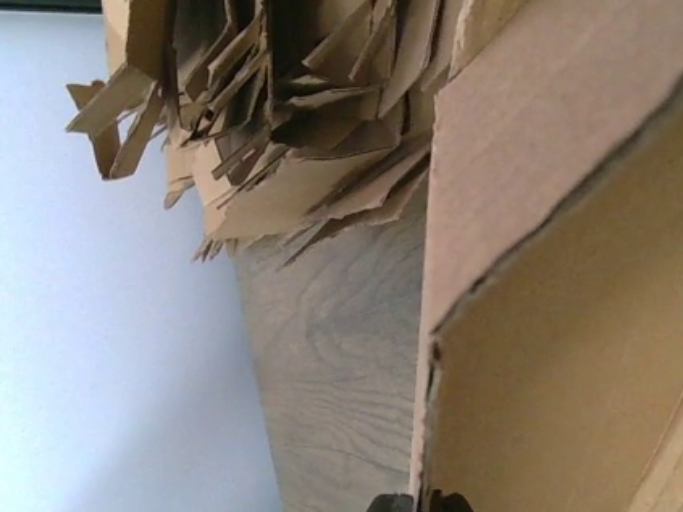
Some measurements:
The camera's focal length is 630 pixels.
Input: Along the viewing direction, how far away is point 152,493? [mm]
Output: Depth: 719 millimetres.
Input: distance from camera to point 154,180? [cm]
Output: About 78.5 centimetres from the camera.
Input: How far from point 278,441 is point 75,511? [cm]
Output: Straight line: 23.0 centimetres.
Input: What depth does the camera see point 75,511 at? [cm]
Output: Point 75,511 sits about 68.9 centimetres away.
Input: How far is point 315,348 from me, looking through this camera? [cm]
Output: 52.5 centimetres or so.
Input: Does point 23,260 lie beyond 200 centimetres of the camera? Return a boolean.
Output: False
